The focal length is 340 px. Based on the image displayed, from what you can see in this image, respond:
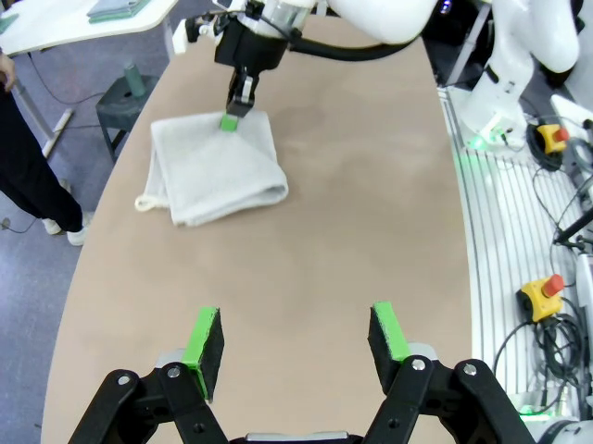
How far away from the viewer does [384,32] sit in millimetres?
327

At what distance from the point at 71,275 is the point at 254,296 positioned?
1.33m

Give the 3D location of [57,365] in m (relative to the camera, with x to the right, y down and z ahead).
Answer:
(-0.343, 0.198, 0.373)

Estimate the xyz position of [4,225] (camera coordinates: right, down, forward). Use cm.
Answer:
(-165.6, -2.3, 140.3)

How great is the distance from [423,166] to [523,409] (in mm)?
507

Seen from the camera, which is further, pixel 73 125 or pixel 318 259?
pixel 73 125

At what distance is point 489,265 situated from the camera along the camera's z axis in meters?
0.62

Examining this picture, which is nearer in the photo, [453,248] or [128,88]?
[453,248]

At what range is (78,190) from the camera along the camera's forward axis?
1526 millimetres

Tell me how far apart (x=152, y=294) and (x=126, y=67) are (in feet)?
3.67

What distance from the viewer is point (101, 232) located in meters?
0.47

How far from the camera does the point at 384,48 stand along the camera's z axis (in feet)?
1.18

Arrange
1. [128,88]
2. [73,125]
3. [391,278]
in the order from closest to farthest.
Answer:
1. [391,278]
2. [128,88]
3. [73,125]

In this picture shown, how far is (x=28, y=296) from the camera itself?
125.2 cm

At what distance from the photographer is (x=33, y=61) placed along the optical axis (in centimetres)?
208.6

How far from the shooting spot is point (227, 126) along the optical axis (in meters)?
0.50

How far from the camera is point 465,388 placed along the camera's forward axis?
8.5cm

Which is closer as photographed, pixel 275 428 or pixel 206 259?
pixel 275 428

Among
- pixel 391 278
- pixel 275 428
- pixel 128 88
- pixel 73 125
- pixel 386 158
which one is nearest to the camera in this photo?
pixel 275 428

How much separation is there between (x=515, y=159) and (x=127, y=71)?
4.582 ft

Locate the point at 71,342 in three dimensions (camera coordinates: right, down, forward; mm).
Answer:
(-321, 164, 390)

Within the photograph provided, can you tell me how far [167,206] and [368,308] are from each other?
0.33 meters

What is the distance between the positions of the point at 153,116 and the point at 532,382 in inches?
36.39
